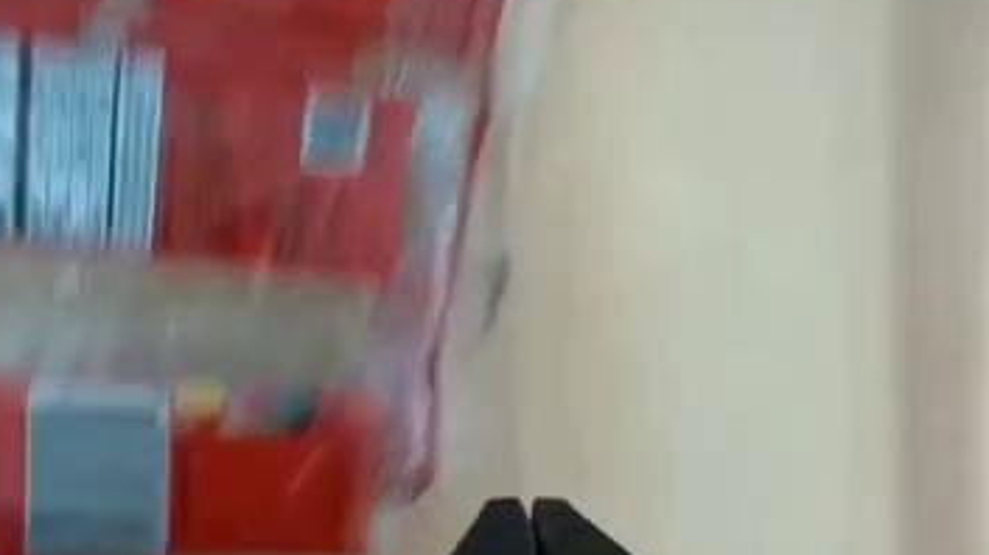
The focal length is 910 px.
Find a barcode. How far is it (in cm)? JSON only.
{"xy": [99, 430], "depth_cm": 18.5}
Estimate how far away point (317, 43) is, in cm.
19.1
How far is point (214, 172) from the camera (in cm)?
18.6
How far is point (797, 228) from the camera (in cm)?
24.8
